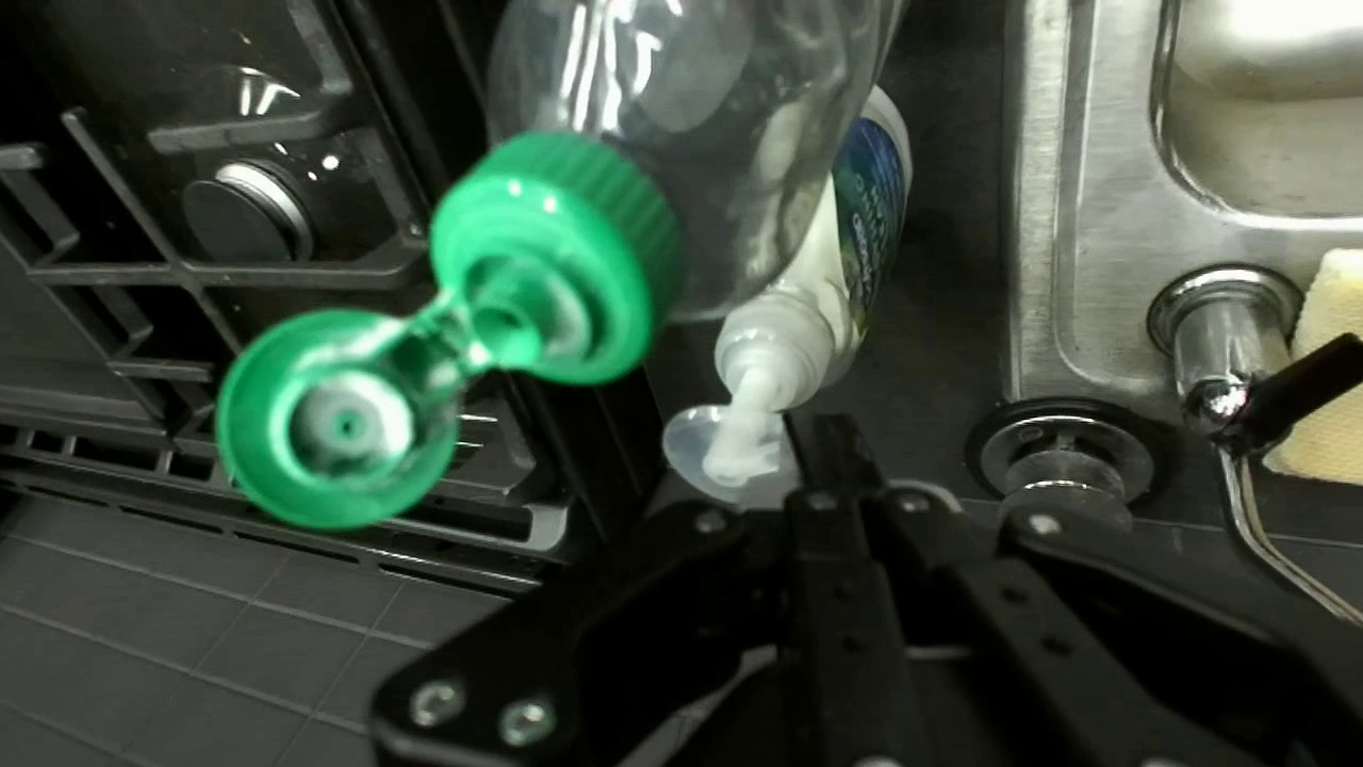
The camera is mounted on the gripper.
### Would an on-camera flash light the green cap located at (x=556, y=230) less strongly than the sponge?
no

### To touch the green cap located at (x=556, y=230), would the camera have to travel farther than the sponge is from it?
no

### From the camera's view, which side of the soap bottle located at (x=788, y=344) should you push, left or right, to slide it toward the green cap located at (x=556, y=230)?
right

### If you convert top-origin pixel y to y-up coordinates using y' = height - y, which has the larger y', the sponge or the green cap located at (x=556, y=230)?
the green cap

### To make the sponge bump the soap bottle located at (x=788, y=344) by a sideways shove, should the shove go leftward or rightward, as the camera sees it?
leftward

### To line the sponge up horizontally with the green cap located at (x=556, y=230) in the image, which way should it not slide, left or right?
right

